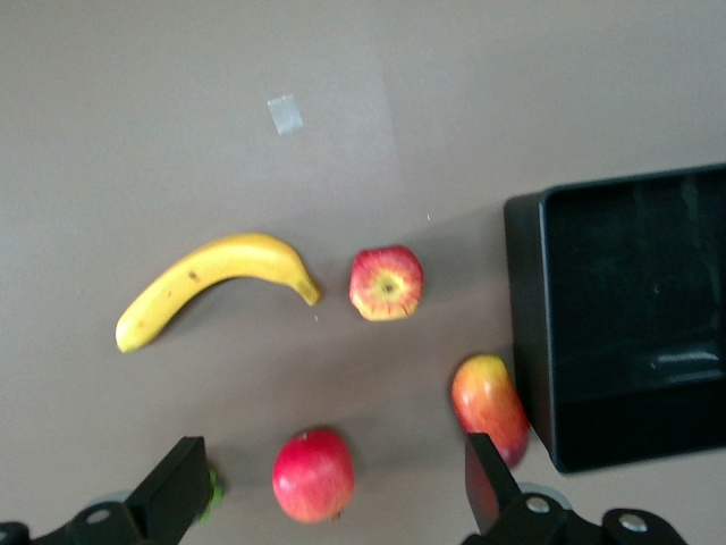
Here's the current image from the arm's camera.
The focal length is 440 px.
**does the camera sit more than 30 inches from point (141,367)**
No

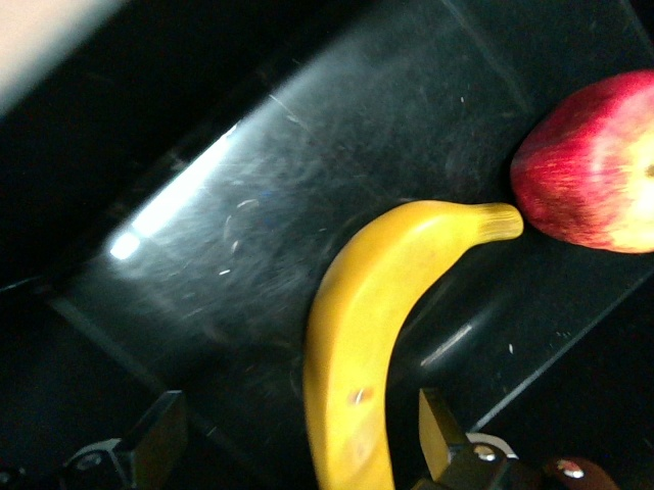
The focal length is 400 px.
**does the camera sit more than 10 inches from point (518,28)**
No

